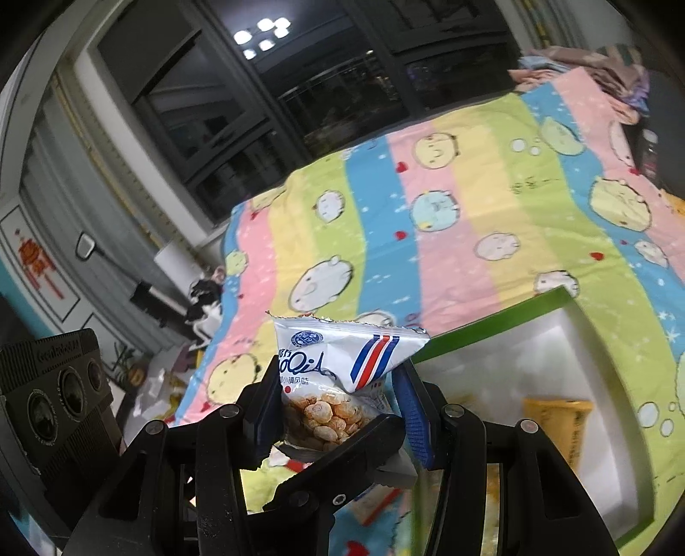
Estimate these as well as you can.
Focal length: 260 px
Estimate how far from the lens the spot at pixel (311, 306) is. 0.541m
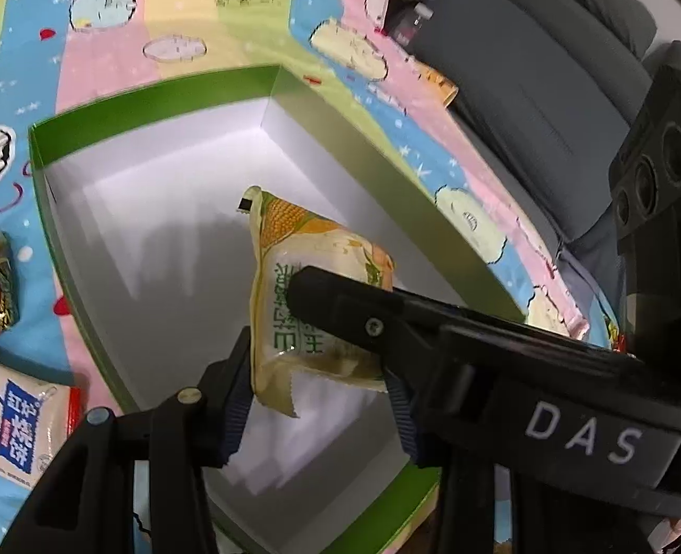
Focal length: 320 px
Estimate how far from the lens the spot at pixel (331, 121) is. 0.211m
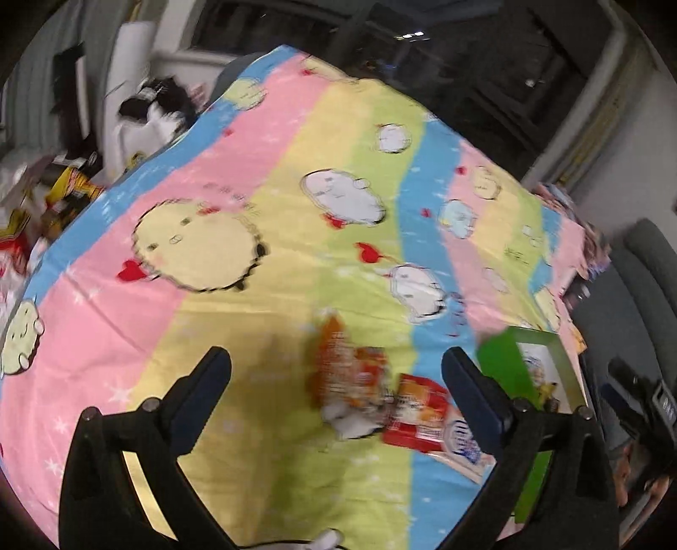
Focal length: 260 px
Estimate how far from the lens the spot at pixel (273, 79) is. 0.404m
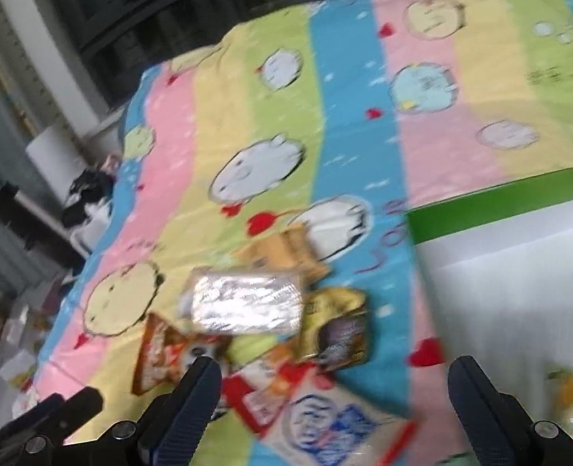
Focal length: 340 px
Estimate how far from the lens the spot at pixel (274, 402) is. 0.223m
